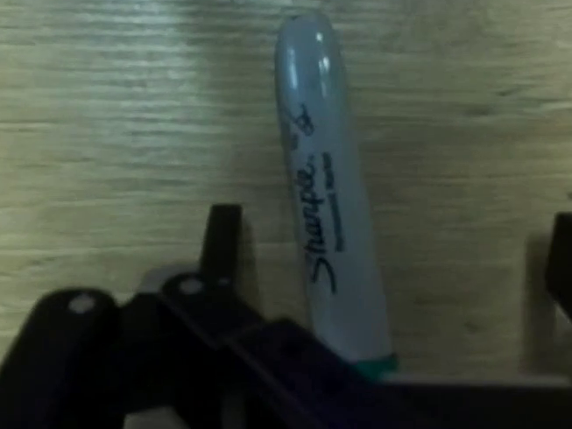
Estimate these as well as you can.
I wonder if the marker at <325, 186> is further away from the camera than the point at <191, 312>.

Yes

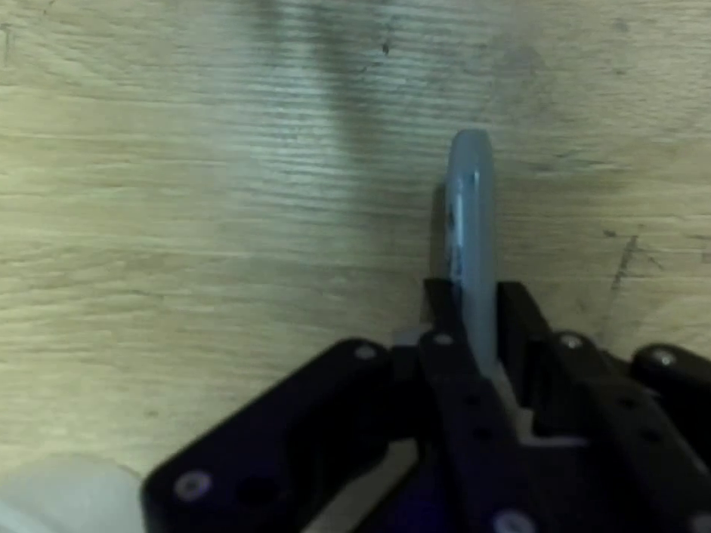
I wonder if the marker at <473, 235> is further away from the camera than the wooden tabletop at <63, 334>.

No

